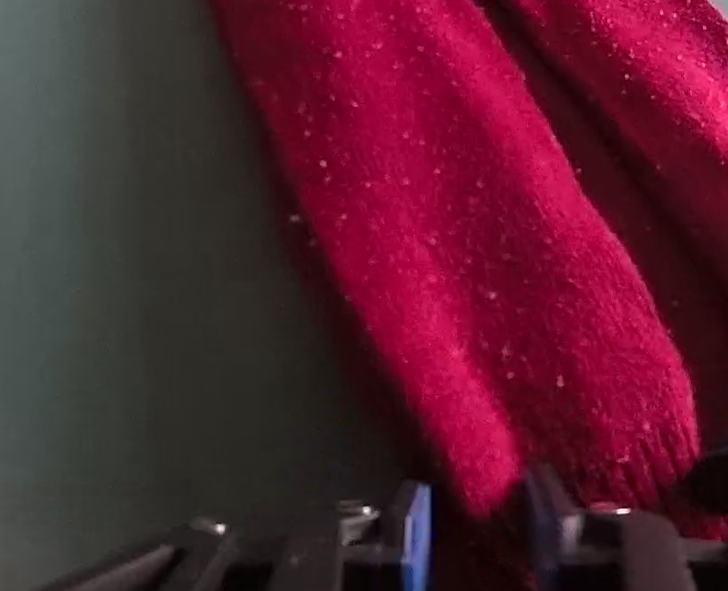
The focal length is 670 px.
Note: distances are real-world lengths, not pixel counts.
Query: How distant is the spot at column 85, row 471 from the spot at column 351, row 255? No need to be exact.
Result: 9cm
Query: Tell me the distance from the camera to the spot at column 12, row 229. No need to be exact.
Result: 21cm
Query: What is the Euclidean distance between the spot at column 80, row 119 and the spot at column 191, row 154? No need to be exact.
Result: 5cm
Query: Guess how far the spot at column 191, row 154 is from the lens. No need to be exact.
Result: 24cm
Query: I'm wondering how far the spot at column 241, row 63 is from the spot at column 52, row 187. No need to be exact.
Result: 8cm
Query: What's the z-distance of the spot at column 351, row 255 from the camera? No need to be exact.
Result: 19cm
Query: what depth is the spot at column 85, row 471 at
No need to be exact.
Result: 17cm
